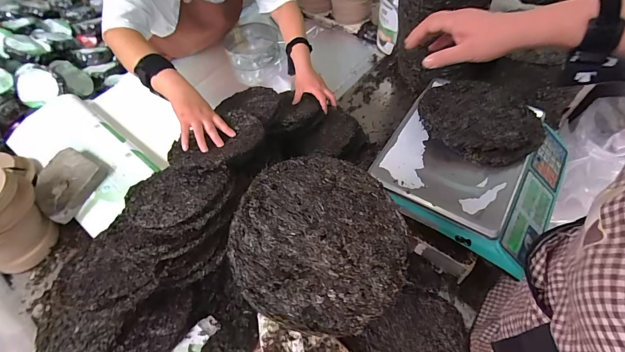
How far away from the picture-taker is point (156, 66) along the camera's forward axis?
713mm

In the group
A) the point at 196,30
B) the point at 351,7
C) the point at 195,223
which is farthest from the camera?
the point at 351,7

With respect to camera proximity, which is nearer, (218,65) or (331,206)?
(331,206)

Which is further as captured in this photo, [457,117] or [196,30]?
[196,30]

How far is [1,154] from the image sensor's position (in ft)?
2.633

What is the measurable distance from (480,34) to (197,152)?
53.3 centimetres

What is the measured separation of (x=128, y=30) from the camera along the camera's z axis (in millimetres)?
740

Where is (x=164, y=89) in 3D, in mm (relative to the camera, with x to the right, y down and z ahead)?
(-315, -183, 702)

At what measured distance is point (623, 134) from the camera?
3.192ft

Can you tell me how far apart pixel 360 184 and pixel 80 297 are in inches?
19.69

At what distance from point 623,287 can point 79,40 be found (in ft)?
7.675

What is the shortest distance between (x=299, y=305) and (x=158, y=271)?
0.335 m

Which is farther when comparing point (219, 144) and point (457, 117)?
point (219, 144)

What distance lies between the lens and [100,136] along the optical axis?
2.810 feet

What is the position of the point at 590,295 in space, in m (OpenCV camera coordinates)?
(0.198, 0.085, 0.235)

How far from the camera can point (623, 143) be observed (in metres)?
0.962

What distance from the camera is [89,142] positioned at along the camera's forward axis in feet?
2.791

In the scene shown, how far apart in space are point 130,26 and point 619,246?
0.897 m

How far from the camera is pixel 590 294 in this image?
236mm

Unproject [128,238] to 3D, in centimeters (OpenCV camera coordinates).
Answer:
(-33.1, 11.2, 59.4)

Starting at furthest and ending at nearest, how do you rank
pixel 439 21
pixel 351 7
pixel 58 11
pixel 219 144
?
pixel 58 11
pixel 351 7
pixel 219 144
pixel 439 21

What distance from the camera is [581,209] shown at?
1119 millimetres

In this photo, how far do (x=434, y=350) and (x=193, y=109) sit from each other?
66.1 centimetres
